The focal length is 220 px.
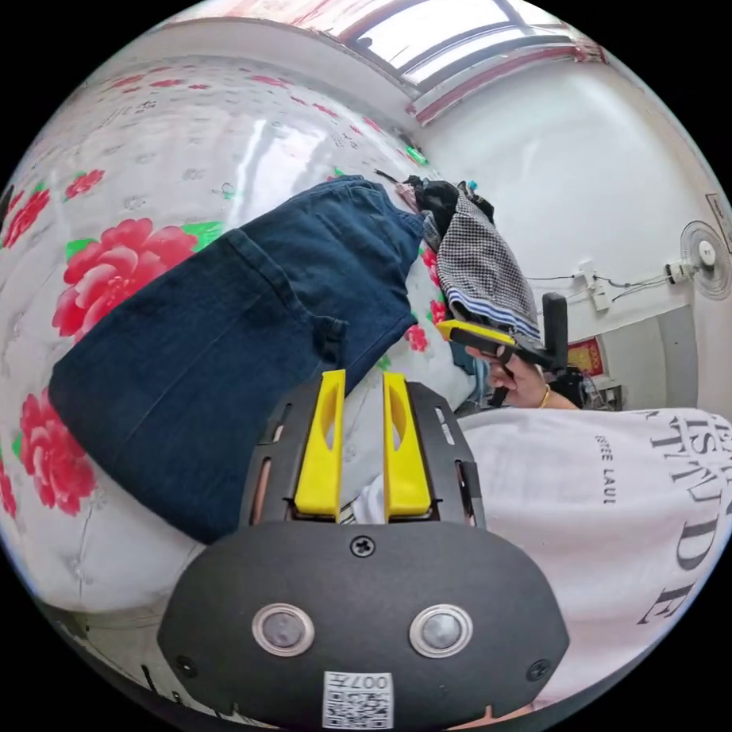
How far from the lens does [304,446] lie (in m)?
0.077

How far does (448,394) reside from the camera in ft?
1.627

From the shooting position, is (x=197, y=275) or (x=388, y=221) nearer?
(x=197, y=275)

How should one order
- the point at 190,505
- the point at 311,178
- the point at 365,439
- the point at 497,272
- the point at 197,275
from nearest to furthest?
1. the point at 190,505
2. the point at 197,275
3. the point at 365,439
4. the point at 311,178
5. the point at 497,272

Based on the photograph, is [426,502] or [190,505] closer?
[426,502]

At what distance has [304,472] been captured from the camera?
0.224 feet

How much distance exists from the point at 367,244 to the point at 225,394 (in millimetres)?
359

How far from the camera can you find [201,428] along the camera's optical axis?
17.4 cm

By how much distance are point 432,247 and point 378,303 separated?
20.13 inches

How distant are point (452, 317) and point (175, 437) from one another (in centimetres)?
68.3

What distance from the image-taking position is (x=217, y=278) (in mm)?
212

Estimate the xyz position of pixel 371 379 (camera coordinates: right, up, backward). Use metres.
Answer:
(0.008, -0.022, -0.359)

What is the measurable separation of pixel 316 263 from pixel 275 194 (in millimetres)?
203

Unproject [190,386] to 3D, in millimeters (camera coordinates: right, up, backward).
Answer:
(-170, -18, -176)

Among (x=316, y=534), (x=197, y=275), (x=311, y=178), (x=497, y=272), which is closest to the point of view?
(x=316, y=534)

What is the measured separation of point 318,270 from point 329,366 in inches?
6.14

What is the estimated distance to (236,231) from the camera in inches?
8.80

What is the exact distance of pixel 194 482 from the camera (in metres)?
0.152

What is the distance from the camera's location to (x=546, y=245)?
113.9 centimetres

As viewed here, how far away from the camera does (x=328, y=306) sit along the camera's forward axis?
318 millimetres

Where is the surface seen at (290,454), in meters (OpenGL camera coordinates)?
(-0.027, -0.031, -0.073)

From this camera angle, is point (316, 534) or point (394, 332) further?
point (394, 332)

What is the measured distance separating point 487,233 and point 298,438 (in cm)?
86.8
